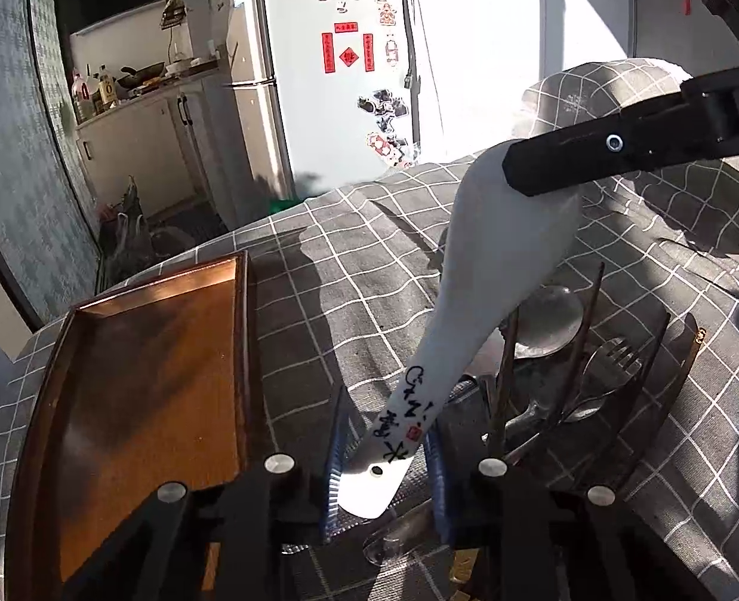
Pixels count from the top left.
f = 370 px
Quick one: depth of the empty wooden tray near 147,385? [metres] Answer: approx. 0.203m
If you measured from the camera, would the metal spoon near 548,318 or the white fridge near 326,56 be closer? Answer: the metal spoon
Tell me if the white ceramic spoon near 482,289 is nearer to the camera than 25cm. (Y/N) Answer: Y
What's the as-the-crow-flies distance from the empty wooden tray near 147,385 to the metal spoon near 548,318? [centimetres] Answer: approx. 25.8cm
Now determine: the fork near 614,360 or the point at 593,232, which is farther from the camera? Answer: the point at 593,232
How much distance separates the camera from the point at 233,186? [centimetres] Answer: approx. 113.1cm
